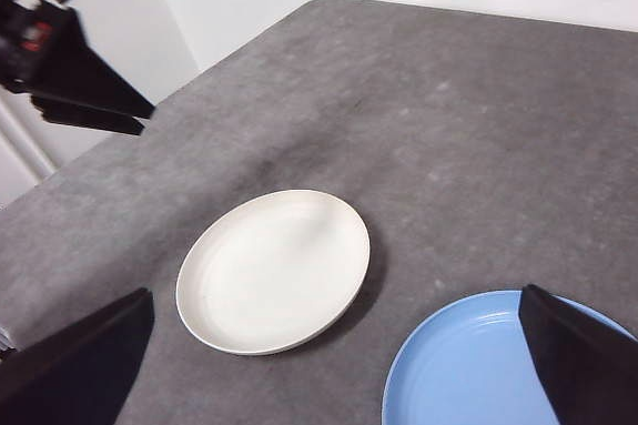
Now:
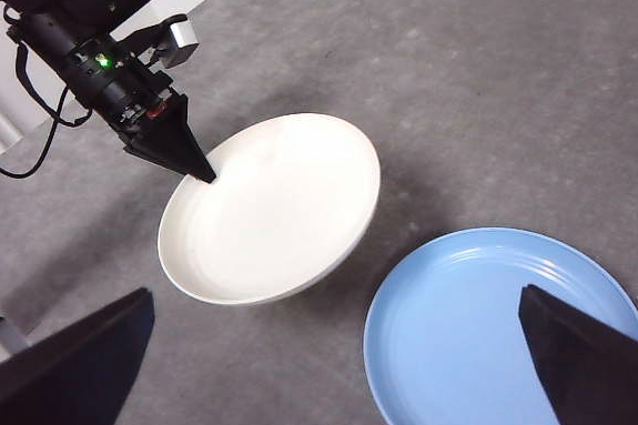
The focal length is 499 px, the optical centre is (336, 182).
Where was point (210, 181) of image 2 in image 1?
moved
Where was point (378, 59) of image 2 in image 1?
[408, 110]
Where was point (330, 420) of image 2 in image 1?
out of view
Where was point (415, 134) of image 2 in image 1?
[442, 188]
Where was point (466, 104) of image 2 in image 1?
[496, 160]
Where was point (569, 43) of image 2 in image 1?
[603, 103]
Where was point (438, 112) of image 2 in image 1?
[467, 166]
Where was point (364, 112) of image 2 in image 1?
[391, 163]
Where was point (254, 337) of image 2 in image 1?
[268, 392]
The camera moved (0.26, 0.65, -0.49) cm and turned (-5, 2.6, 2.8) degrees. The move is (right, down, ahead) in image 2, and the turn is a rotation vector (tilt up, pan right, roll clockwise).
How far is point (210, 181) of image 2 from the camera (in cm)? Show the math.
Match in image 1: it moved, so can't triangulate
Estimated depth ≈ 46.1 cm
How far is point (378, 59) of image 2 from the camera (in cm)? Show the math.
Match in image 1: (408, 110)
Lens distortion: small
With the camera's turn undone = (408, 110) rotated by (5, -2.6, -2.8) degrees = (381, 62)
Parallax in x = 381 − 378 = 3 px, too small to triangulate
Estimated depth ≈ 66.9 cm
